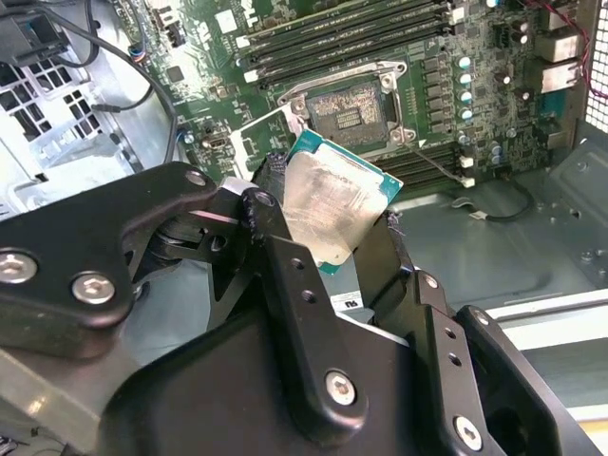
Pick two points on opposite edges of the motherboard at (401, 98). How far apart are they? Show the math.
Actual size ≈ 30.4 cm
Edges: (173, 98), (565, 98)
Size in the image = 565 - 173 = 392 px
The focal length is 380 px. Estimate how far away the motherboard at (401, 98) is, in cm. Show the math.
Distance from the camera = focal length × actual size / size in the image = 380 × 30.4 / 392 = 29.5 cm
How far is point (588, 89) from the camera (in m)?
0.256
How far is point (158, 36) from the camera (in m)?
0.277
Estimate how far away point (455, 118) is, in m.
0.306
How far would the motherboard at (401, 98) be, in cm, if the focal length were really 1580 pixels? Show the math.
Distance from the camera = focal length × actual size / size in the image = 1580 × 30.4 / 392 = 122.5 cm
